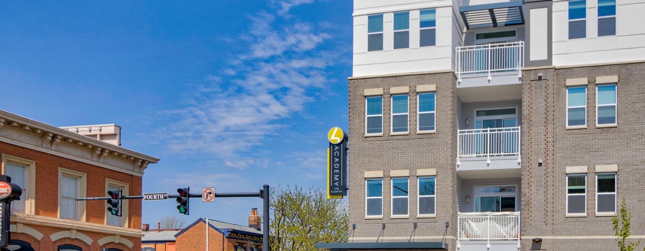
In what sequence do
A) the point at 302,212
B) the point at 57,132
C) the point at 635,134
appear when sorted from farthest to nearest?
the point at 302,212 > the point at 57,132 > the point at 635,134

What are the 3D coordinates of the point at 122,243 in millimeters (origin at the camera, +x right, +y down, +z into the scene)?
(-11017, 6492, 41719)

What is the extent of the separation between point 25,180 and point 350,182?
14.7 m

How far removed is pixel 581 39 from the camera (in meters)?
29.5

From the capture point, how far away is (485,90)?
31016 millimetres

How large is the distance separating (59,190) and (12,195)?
730 cm

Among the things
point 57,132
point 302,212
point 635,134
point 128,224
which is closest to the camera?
point 635,134

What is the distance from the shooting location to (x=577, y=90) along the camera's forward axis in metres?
29.1

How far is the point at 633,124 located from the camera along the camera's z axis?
2823 cm

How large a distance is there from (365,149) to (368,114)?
1.45 m

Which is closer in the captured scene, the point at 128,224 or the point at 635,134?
the point at 635,134

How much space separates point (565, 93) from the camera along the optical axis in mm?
29141

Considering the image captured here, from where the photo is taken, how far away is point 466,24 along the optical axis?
32.7 m

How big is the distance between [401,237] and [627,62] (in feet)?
35.8

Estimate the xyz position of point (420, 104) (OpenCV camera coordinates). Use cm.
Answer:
(396, -86, 3058)

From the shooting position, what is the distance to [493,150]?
100 ft

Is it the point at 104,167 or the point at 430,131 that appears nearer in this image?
the point at 430,131

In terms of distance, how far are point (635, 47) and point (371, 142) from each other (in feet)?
35.3

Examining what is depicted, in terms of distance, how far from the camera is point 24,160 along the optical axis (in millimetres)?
33844

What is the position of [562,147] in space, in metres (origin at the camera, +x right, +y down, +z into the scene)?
(9.18, 0.84, 28.94)

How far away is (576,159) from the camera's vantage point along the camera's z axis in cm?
2867

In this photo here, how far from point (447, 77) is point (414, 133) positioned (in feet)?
8.44
